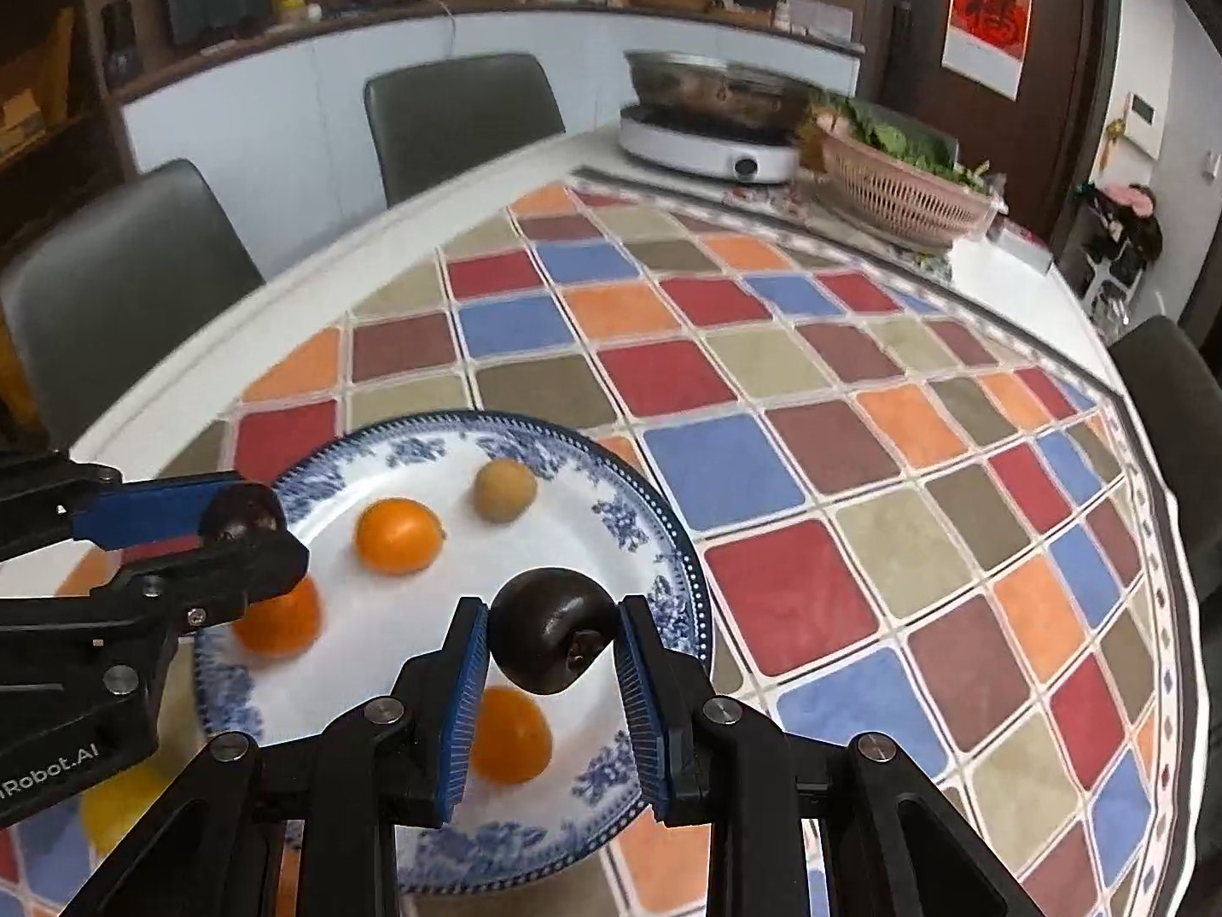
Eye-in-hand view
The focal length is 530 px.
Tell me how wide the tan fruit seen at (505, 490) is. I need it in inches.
1.2 inches.

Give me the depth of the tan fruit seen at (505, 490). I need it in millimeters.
225 millimeters.

